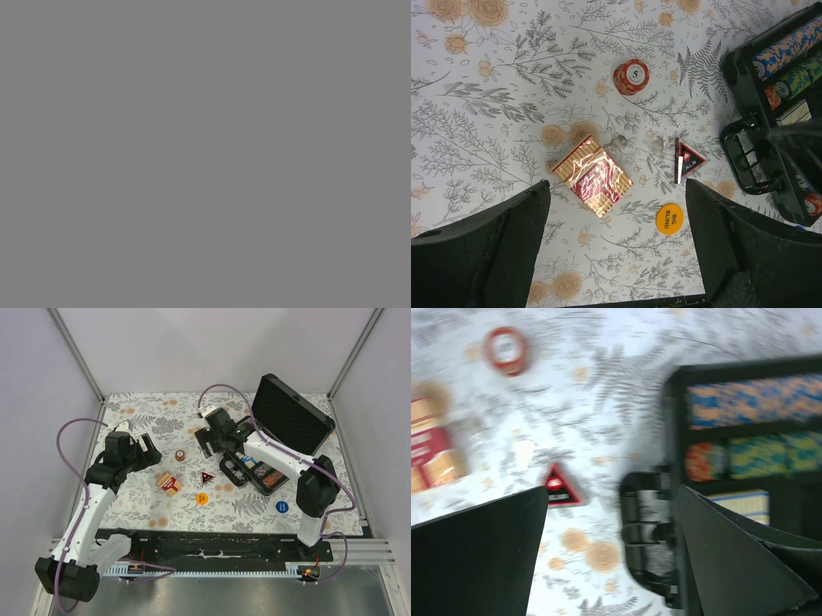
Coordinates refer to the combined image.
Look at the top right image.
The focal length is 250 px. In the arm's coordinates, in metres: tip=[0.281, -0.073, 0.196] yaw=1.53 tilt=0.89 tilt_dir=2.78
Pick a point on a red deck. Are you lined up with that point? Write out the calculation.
Red deck: pixel (592, 175)
Spot straight below the gripper: (566, 166)
Gap right in the picture ≈ 0.033 m
Gap up in the picture ≈ -0.014 m
Picture right, in the arm's axes = (cos(yaw), sin(yaw)) = (cos(1.53), sin(1.53)) = (0.041, 0.999)
Picture up, in the arm's axes = (-sin(yaw), cos(yaw)) = (-0.999, 0.041)
Move = gap right · picture right + gap up · picture up = 0.033 · (0.041, 0.999) + (-0.014) · (-0.999, 0.041) = (0.015, 0.032) m
Goal = tip + move = (0.281, -0.073) + (0.015, 0.032) = (0.296, -0.041) m
Length of the move = √(0.015² + 0.032²) = 0.035 m
Lined up (within 0.02 m)? 0.035 ≥ 0.02, so no
